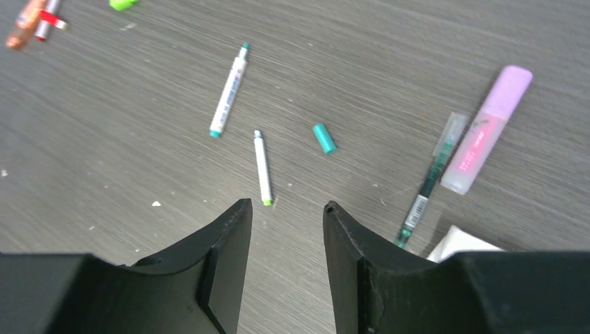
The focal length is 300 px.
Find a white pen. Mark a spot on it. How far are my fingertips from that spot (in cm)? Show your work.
Where the fingertips would meet: pixel (285, 207), depth: about 14.9 cm
White pen: pixel (238, 67), depth: about 33.8 cm
Ahead = object depth - fingertip depth = 33.8 - 14.9 = 18.9 cm
Right of the fingertips: about -5.6 cm
Down from the fingertips: about -13.4 cm
Total distance = sqrt(ahead^2 + right^2 + down^2) = sqrt(18.9^2 + (-5.6)^2 + (-13.4)^2) = 23.8 cm
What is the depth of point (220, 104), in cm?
33.7
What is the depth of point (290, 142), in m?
0.323
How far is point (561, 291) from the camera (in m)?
0.031
